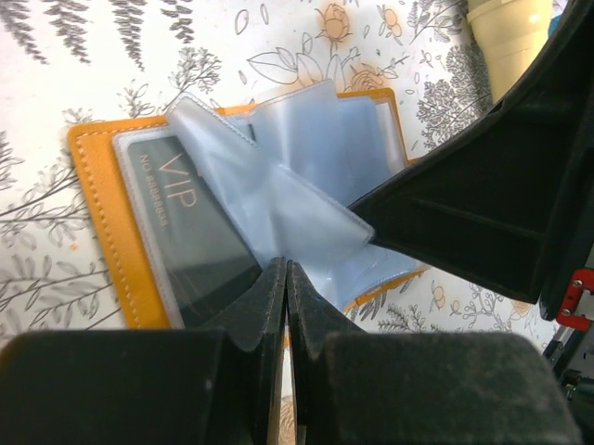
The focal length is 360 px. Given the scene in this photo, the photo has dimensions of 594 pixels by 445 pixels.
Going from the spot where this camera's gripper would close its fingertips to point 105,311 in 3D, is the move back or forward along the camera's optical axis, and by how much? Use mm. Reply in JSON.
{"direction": "back", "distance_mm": 26}

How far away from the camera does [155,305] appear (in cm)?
13.0

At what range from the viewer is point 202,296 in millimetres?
135

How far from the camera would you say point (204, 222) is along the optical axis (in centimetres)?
13.7

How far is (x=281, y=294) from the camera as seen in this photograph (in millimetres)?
105

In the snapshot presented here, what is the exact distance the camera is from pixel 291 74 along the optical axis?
0.17 metres

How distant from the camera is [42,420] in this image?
1.14 inches

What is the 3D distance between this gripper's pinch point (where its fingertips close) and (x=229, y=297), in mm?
25

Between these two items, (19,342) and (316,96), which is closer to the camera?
(19,342)

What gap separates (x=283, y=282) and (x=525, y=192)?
0.09 metres

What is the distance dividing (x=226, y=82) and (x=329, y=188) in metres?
0.06

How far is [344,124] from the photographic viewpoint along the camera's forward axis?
0.562ft

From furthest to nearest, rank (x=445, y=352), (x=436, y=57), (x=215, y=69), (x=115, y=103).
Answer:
1. (x=436, y=57)
2. (x=215, y=69)
3. (x=115, y=103)
4. (x=445, y=352)

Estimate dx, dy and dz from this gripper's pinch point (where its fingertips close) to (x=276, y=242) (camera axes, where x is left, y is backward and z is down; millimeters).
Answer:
(4, -4, -11)

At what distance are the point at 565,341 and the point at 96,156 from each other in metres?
0.40

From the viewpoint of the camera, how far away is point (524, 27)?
222 millimetres

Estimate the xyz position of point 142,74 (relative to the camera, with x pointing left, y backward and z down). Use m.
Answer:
(0.054, -0.132, -0.055)

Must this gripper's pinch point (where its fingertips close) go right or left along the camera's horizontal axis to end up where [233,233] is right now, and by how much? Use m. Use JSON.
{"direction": "left", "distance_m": 0.020}

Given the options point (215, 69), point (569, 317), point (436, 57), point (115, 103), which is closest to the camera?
point (569, 317)

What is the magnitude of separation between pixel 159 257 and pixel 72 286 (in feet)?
0.09

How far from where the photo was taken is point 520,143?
115mm

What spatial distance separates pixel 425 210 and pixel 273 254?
0.208 feet

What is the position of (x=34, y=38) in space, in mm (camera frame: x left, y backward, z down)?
(82, -115, -60)

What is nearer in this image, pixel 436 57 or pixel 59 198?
pixel 59 198

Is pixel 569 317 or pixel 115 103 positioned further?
pixel 115 103

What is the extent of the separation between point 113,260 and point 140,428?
10.6 cm

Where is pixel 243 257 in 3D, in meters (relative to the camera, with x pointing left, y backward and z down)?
(0.019, -0.146, 0.013)
